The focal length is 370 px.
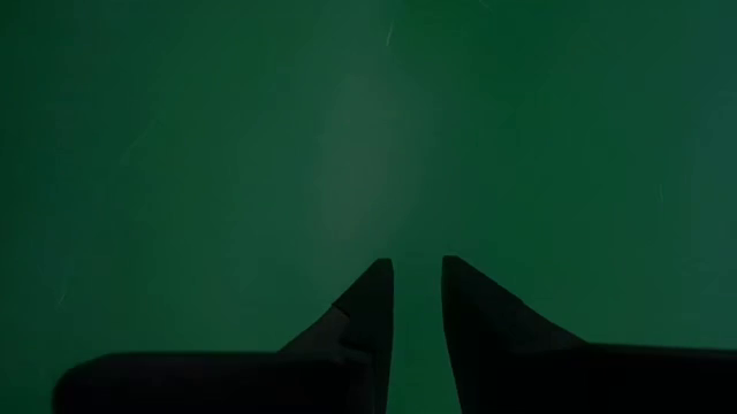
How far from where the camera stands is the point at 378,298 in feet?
0.25

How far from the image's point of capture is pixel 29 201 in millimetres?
203

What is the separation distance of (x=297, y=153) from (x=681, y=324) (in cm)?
21.6

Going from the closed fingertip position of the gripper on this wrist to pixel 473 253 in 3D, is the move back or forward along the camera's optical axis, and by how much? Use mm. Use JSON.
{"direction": "forward", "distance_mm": 86}

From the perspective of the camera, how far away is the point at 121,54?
219mm

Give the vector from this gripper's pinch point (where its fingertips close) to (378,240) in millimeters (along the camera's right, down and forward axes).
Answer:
(-7, -1, 88)

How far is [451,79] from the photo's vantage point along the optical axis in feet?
0.70

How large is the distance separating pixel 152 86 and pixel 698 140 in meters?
0.31

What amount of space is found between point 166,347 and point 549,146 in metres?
0.23

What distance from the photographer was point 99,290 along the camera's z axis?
19.4cm

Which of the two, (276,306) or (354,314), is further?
(276,306)

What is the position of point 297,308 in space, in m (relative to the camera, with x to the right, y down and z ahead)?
(-0.038, 0.052, 0.191)

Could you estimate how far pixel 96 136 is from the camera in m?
0.21

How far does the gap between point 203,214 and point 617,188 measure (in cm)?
22.3

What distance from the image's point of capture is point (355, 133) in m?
0.21

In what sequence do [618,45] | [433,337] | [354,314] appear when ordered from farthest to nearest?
[618,45]
[433,337]
[354,314]

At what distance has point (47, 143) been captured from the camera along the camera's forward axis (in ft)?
0.69

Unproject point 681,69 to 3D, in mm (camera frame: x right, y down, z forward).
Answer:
(177, -79, 212)

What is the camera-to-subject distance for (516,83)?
0.21m

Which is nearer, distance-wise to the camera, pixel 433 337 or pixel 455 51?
pixel 433 337

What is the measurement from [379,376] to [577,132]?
7.55 inches

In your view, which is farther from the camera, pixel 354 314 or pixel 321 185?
pixel 321 185

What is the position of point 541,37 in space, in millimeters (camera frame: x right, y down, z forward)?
(99, -100, 217)

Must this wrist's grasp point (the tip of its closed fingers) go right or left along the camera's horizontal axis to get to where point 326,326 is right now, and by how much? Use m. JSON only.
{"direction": "left", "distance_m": 0.019}

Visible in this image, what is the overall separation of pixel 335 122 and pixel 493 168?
9.0 cm

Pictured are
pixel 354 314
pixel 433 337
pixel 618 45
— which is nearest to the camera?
pixel 354 314

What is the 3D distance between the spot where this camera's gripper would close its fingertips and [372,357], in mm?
51
